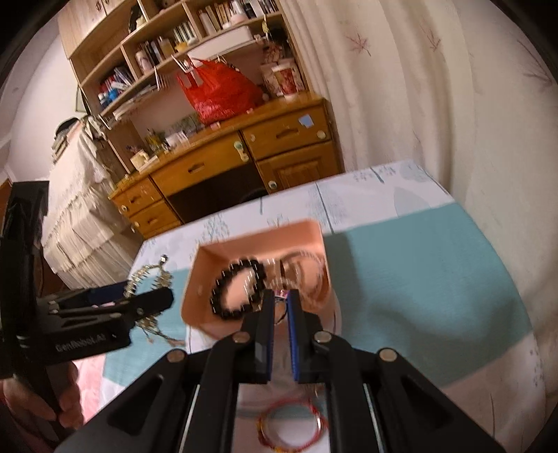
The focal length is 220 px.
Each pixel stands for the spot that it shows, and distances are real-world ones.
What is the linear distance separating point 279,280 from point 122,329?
173 mm

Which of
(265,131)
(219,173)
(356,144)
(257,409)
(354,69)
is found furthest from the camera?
(219,173)

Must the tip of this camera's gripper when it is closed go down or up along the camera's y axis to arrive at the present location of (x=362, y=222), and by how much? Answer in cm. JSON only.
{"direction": "up", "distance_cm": 6.1}

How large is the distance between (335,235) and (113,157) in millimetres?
1422

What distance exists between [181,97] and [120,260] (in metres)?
1.128

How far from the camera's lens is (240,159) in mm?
834

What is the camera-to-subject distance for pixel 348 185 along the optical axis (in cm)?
35.7

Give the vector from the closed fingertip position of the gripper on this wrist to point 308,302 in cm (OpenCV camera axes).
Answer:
(2.8, 2.8, 8.4)

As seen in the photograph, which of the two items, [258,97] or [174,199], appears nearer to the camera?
[258,97]

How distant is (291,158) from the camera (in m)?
0.841

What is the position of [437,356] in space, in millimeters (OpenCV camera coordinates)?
(152, 113, 141)

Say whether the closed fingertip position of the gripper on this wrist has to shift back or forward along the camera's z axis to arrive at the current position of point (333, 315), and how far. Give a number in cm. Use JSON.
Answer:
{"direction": "forward", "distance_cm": 8.6}

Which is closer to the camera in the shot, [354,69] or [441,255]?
[441,255]

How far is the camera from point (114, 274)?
1.198 meters

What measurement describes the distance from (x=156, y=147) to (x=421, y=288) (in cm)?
153.5

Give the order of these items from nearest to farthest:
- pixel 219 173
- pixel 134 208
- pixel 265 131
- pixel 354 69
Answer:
pixel 354 69, pixel 265 131, pixel 219 173, pixel 134 208

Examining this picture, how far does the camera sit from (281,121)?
2.377ft

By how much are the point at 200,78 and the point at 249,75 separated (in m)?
0.373

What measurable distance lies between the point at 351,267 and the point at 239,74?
97.2 cm

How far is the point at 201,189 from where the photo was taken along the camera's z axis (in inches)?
47.58

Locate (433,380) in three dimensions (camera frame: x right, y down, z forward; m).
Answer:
(0.143, 0.132, 0.128)

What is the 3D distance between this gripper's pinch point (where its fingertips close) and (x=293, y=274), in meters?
0.134

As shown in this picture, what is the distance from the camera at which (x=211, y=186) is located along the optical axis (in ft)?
4.105

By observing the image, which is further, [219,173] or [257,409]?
[219,173]

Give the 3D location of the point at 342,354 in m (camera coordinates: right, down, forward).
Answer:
(0.022, 0.040, 0.065)

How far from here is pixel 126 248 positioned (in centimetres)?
107.4

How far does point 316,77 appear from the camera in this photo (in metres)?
0.645
